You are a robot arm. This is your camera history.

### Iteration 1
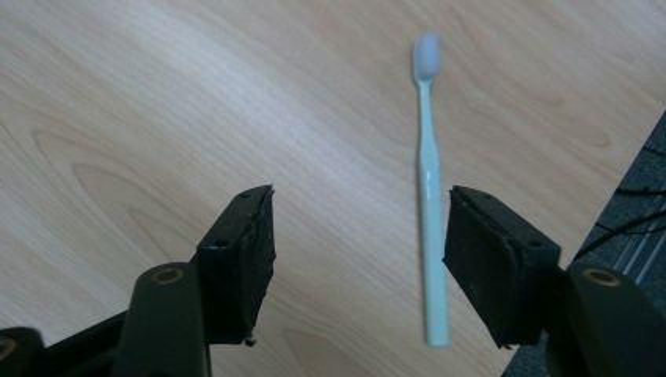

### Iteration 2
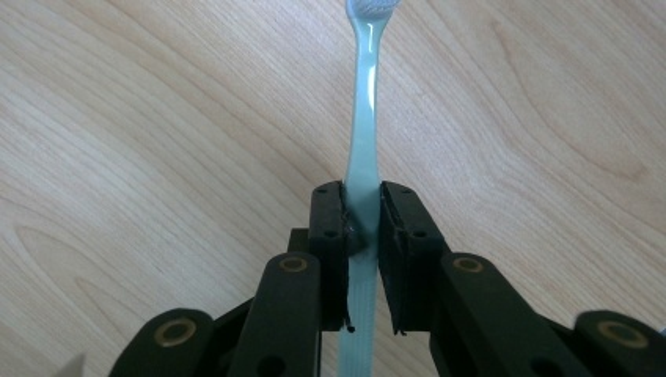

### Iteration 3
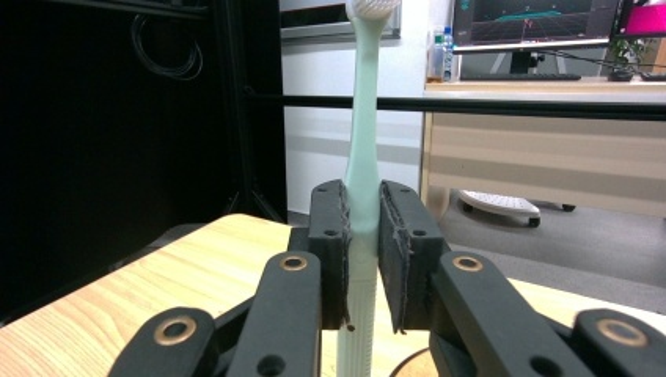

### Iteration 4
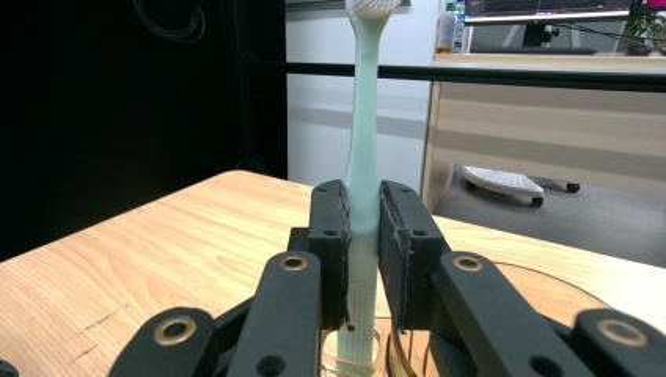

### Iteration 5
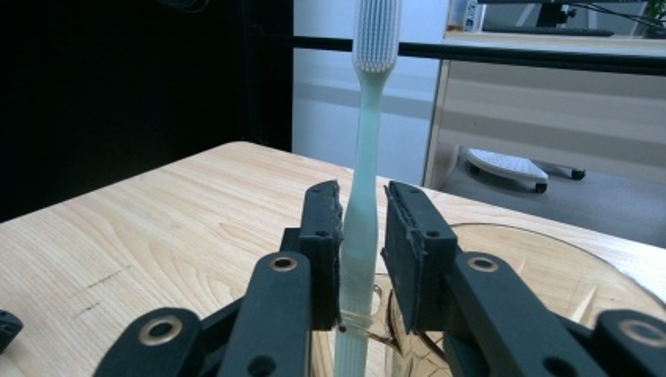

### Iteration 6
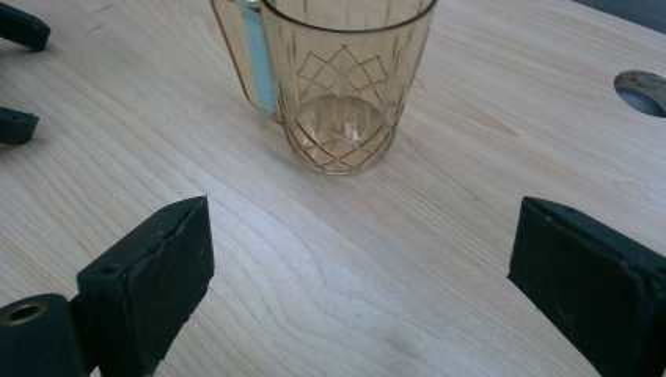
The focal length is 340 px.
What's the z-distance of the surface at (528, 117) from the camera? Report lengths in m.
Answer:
0.24m
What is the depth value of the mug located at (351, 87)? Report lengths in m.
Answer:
0.15m
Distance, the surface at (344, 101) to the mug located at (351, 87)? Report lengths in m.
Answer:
0.01m
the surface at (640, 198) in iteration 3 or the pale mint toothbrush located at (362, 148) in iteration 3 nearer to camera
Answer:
The pale mint toothbrush located at (362, 148) in iteration 3
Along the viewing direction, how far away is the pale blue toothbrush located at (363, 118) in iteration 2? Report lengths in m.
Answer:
0.10m
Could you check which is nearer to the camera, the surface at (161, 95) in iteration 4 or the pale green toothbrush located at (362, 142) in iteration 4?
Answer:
The pale green toothbrush located at (362, 142) in iteration 4
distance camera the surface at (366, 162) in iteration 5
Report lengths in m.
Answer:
0.10m
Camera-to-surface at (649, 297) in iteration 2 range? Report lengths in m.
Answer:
0.16m
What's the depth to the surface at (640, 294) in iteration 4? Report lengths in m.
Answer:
0.27m
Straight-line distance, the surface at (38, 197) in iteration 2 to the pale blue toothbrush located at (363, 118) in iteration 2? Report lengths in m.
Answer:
0.17m
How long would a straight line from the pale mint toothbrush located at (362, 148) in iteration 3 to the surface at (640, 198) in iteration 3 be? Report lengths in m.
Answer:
1.43m
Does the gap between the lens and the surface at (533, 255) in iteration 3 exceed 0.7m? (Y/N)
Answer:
Y
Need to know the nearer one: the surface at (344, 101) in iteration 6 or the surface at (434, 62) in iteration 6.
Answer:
The surface at (344, 101) in iteration 6
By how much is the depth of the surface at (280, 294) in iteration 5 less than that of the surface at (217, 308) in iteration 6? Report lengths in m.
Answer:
0.11m
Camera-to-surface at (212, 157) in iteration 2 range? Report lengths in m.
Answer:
0.16m
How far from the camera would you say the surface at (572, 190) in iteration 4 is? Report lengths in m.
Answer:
1.92m
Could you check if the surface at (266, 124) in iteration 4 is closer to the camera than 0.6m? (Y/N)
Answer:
N
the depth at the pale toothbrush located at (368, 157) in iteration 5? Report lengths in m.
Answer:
0.10m
